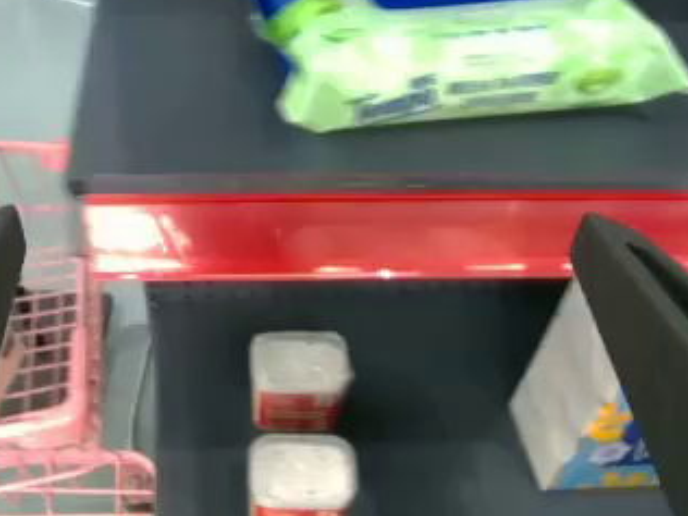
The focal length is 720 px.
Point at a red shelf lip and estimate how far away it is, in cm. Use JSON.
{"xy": [403, 234], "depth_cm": 32.3}
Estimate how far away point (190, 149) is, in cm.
33.2
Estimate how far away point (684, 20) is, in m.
0.436
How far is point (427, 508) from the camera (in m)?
0.661
